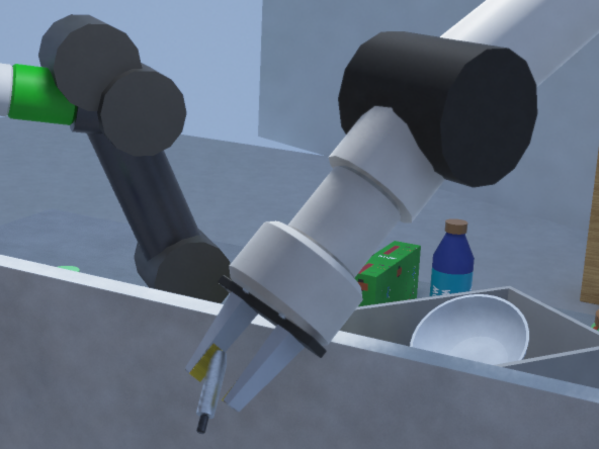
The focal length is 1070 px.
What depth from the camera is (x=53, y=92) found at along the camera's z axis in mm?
1221

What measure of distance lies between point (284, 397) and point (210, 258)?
0.639 metres

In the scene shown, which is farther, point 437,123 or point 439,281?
point 439,281

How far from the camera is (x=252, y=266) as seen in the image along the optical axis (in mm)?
629

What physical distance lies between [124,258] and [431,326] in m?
0.684

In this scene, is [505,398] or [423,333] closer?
[505,398]

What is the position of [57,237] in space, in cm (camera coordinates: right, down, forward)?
(-41.5, 2.2, 182.6)

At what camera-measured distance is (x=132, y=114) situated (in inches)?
48.47

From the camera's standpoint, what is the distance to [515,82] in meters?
0.652

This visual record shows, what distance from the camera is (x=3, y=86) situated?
120.4 cm

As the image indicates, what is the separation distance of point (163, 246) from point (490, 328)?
1.364ft

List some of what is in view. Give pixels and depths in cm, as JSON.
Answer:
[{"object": "bowl", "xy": [475, 330], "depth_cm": 120.7}, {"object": "plug", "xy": [210, 389], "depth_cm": 64.0}]

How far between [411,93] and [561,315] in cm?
65.3

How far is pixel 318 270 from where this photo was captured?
0.622m

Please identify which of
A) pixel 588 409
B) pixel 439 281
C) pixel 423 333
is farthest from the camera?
pixel 439 281

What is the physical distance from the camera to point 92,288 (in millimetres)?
764

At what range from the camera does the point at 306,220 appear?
646mm

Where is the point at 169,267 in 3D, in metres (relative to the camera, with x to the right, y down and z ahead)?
(-0.161, 0.053, 1.320)
